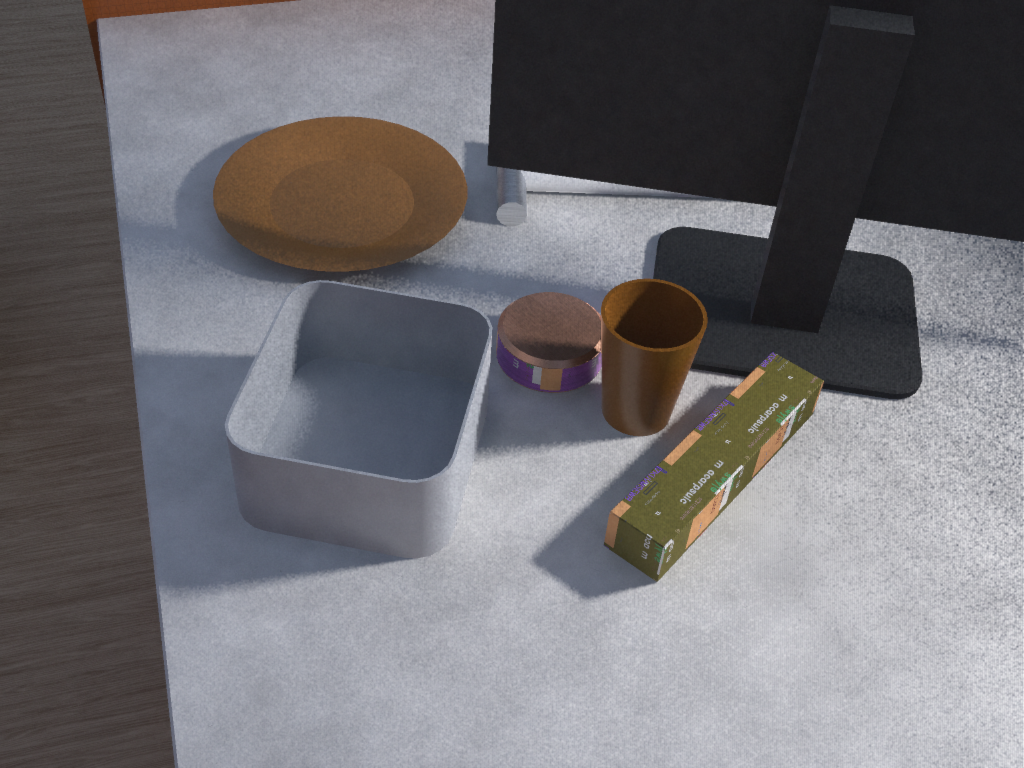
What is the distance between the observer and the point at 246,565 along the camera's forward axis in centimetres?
82.3

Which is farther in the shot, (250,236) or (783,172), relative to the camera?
(250,236)

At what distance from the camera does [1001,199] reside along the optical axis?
911 millimetres

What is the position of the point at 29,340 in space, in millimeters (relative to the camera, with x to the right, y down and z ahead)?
(-875, -79, 2230)

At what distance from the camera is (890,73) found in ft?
2.705

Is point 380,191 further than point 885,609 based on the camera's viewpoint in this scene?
Yes

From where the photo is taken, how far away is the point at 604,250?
1.070 m

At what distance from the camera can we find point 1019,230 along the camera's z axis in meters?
0.928

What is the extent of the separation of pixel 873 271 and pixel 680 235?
0.167 meters

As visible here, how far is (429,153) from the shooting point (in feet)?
3.704

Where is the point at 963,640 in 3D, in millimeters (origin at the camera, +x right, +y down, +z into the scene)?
(299, 170, 813)

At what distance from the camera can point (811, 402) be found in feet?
3.027

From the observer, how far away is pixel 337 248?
41.17 inches

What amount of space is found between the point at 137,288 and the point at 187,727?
40.4 cm

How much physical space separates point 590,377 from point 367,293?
184 millimetres

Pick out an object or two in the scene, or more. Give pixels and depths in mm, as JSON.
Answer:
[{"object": "can", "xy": [549, 342], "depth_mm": 937}, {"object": "box", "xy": [711, 466], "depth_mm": 854}]

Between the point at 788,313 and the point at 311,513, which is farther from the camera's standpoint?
the point at 788,313

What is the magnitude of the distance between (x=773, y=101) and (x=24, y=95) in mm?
2314
